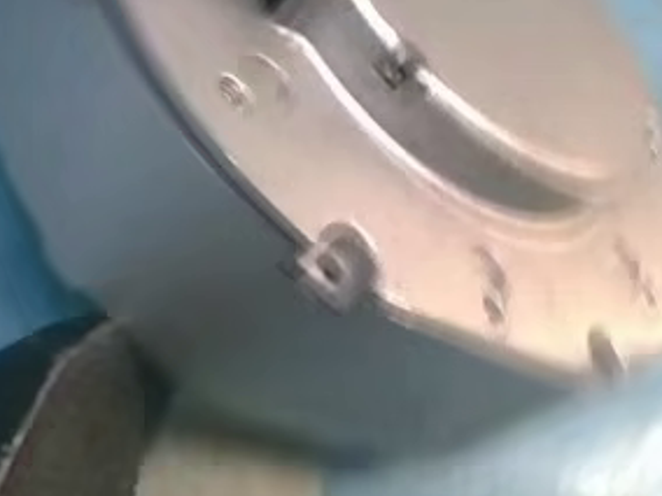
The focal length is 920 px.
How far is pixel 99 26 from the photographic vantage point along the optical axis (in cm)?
8.0

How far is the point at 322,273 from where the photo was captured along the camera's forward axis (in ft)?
0.262

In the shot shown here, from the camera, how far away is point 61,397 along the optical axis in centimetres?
7.6

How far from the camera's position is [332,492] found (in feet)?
0.371

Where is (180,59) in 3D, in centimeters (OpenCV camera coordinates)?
(-1.3, -1.6, 7.9)

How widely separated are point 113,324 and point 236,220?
0.021 meters

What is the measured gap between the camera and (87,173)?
0.085 m

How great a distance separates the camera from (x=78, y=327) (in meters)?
0.087

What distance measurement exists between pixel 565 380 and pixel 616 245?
0.024 meters

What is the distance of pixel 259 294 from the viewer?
8.3 cm

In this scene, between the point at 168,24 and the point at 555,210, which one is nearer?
the point at 168,24

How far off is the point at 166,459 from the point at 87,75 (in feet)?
0.135

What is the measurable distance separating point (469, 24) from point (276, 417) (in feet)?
0.158

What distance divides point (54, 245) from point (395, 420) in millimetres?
39

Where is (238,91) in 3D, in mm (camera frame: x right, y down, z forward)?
(-8, -14, 81)

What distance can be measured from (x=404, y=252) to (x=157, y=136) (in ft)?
0.079

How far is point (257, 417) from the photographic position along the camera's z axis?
100 millimetres

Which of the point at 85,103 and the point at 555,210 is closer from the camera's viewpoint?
the point at 85,103

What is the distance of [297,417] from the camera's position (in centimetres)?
9.8

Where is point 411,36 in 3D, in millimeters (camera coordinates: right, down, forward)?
(8, -21, 91)
